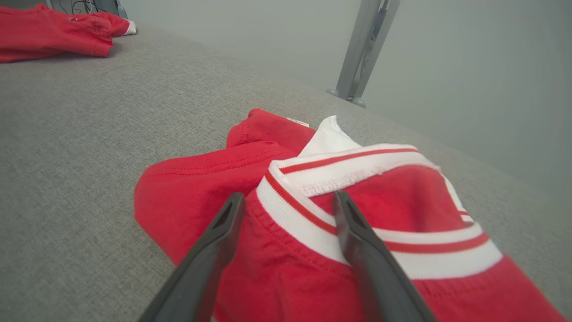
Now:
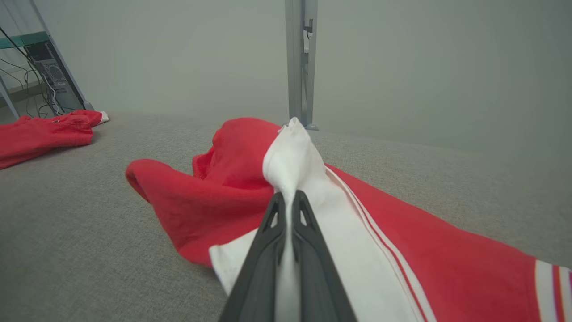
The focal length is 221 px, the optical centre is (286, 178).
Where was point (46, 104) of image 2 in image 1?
[81, 1]
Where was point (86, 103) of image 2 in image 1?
[121, 8]
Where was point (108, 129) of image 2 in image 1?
[132, 44]
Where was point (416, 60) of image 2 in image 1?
[516, 59]
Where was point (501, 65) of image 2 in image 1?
out of view
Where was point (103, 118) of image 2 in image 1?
[130, 29]
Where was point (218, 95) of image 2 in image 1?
[263, 36]
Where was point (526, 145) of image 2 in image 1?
out of view
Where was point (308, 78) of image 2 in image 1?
[374, 43]
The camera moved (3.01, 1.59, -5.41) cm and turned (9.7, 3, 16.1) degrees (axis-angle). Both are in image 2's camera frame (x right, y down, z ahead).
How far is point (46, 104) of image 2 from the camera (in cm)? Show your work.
In image 1: (81, 1)
Lens distortion: too large to triangulate
Depth by eye ≈ 122.2 cm
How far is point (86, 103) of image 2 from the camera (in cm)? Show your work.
In image 1: (121, 8)
Lens distortion: too large to triangulate
Depth by eye ≈ 92.4 cm
